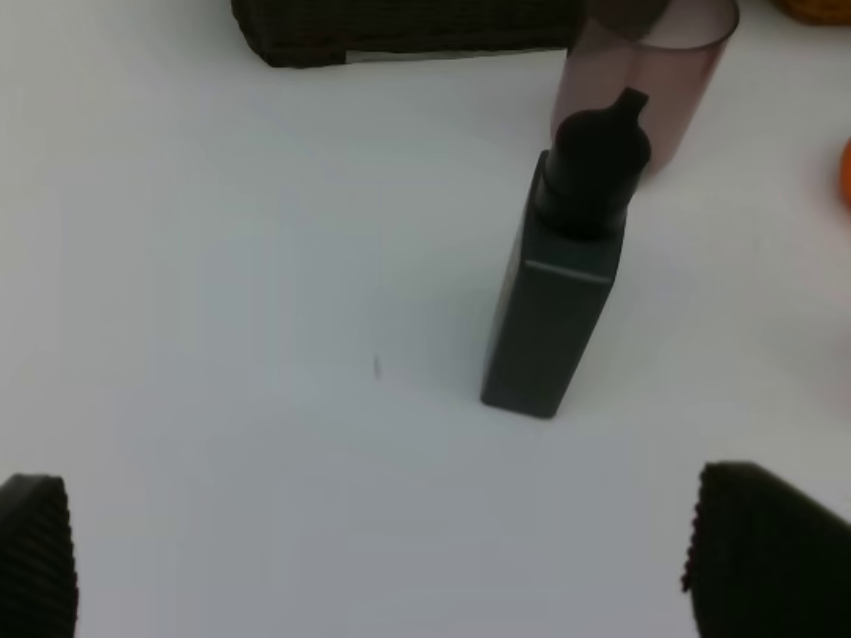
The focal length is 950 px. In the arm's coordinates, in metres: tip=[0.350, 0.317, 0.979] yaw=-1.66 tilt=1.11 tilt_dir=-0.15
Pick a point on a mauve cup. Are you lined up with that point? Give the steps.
Mauve cup: pixel (659, 18)
Spot straight below the gripper: below the image
Error right in the image ~ 0.162 m
Error up in the image ~ 0.333 m
Image right, in the arm's axes = (cos(yaw), sin(yaw)) = (cos(-1.66), sin(-1.66)) = (-0.089, -0.996)
Image up, in the arm's axes = (-sin(yaw), cos(yaw)) = (0.996, -0.089)
Move = error right * image right + error up * image up = 0.162 * (-0.089, -0.996) + 0.333 * (0.996, -0.089) = (0.317, -0.191) m
Target = tip + move = (0.350, 0.317) + (0.317, -0.191) = (0.667, 0.126) m
Length of the move = sqrt(0.317**2 + (-0.191)**2) = 0.370 m
Lined up (within 0.02 m)? 0.370 >= 0.02, so no
